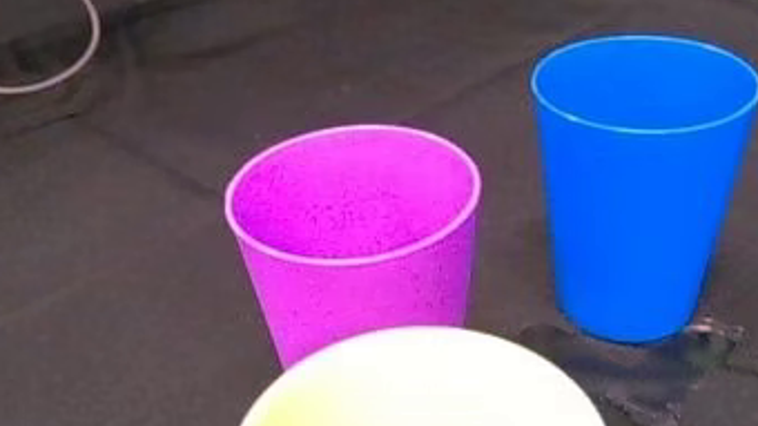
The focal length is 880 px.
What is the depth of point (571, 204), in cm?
25.7
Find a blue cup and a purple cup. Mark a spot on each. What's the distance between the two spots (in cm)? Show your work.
Blue cup: pixel (645, 184), depth ≈ 23.8 cm
Purple cup: pixel (355, 237), depth ≈ 26.1 cm
Difference in the image plane ≈ 8.0 cm
Depth difference = 26.1 − 23.8 = 2.3 cm
Total distance = √(difference in the image plane² + depth difference²) = √(8.0² + 2.3²) = 8.3 cm
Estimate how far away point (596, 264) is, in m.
0.26
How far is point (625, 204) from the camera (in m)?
0.24
